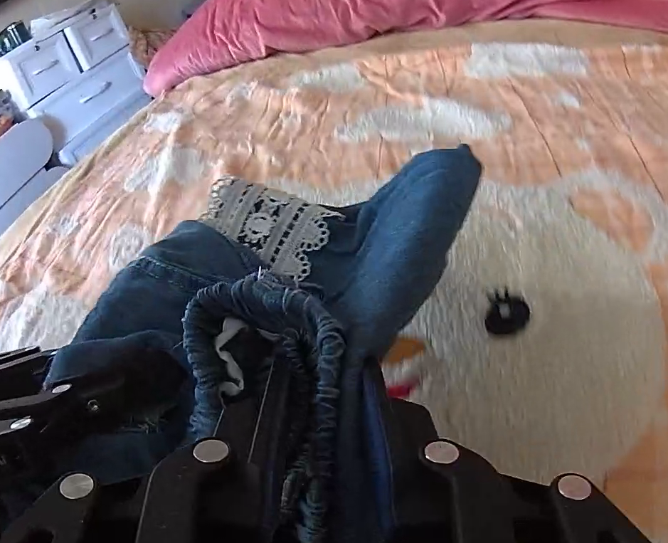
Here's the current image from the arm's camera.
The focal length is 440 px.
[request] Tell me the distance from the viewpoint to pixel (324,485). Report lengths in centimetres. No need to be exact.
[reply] I'd estimate 10 cm.
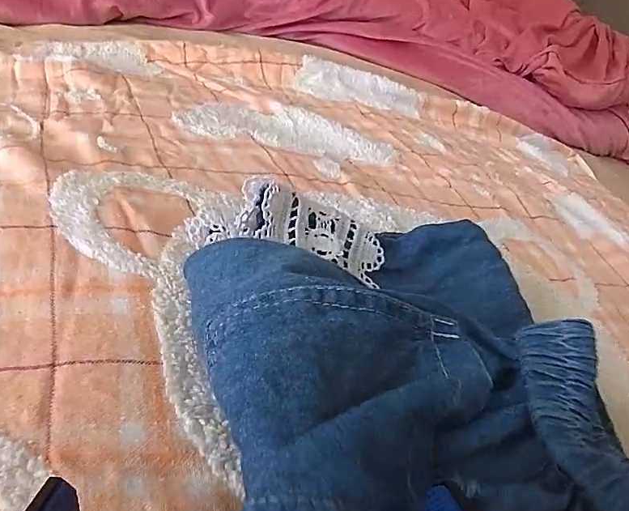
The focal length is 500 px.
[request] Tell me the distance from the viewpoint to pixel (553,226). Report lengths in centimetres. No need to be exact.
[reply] I'd estimate 42 cm.
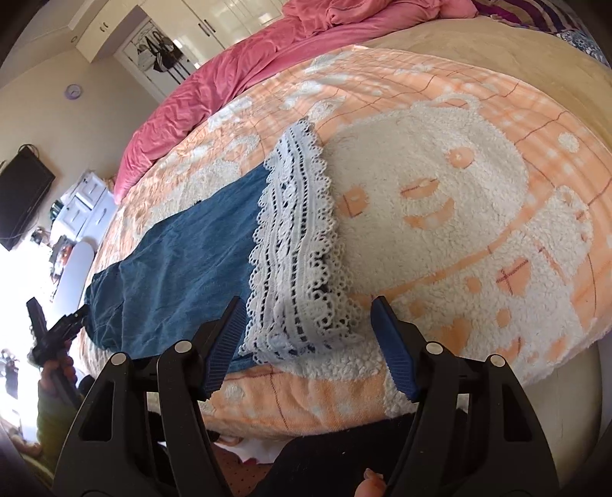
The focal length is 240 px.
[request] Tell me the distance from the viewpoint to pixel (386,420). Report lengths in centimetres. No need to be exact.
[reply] I'd estimate 9 cm.
